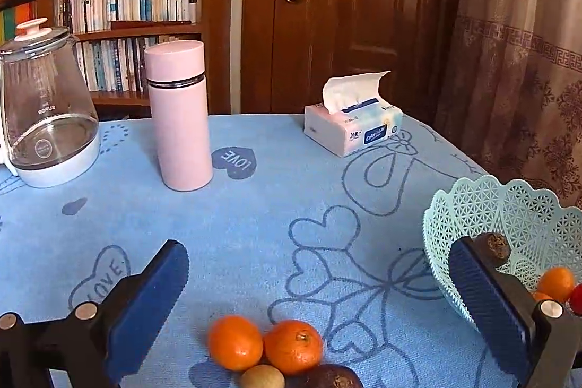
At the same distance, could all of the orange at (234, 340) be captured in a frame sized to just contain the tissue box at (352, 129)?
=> yes
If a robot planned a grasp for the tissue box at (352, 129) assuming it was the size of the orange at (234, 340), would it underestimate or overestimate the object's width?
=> underestimate
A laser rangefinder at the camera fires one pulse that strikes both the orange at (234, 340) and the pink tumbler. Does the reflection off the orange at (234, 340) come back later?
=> no
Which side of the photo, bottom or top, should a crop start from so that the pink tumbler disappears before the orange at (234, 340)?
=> top
